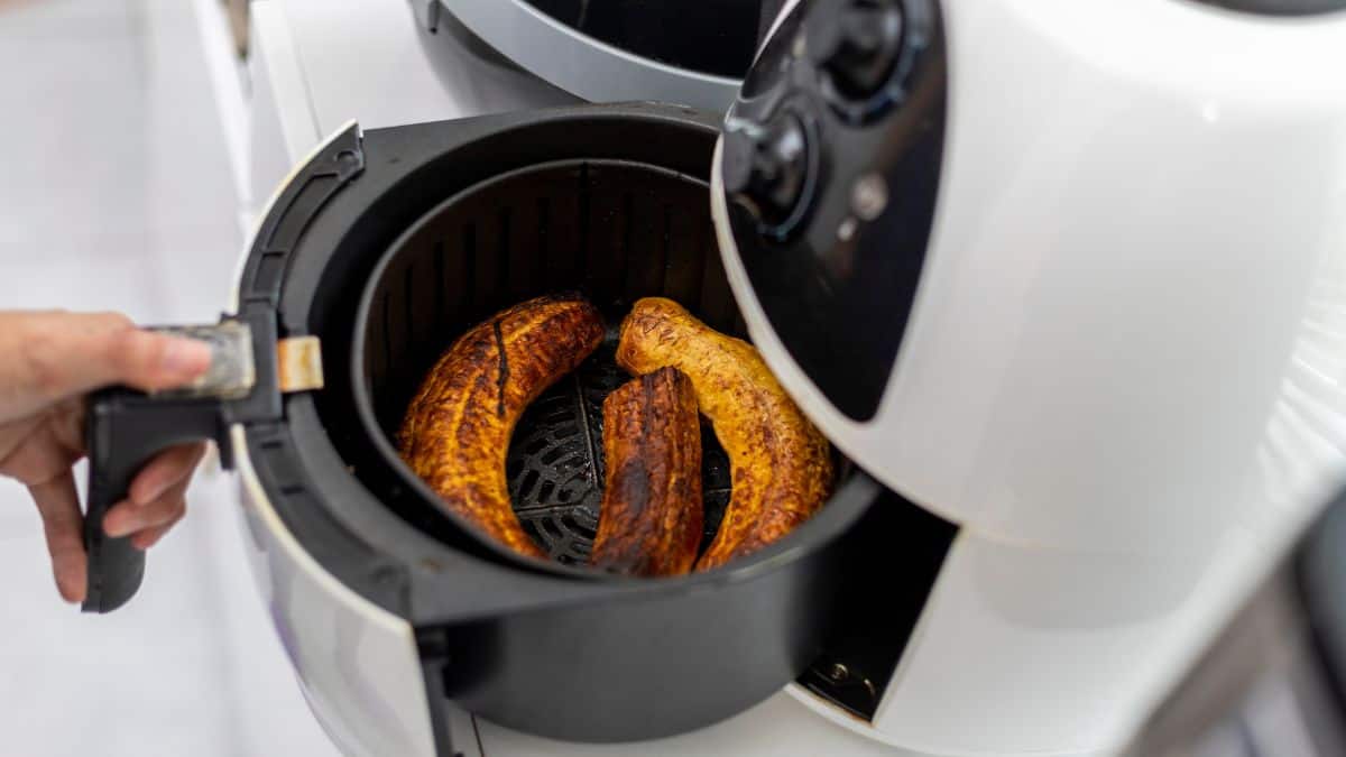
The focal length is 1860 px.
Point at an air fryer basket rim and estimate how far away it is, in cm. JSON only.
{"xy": [489, 546], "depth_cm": 63.1}
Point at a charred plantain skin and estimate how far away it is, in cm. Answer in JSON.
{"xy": [738, 422], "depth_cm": 75.6}
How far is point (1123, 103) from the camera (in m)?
0.554
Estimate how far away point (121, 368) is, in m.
0.628
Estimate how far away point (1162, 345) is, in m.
0.571
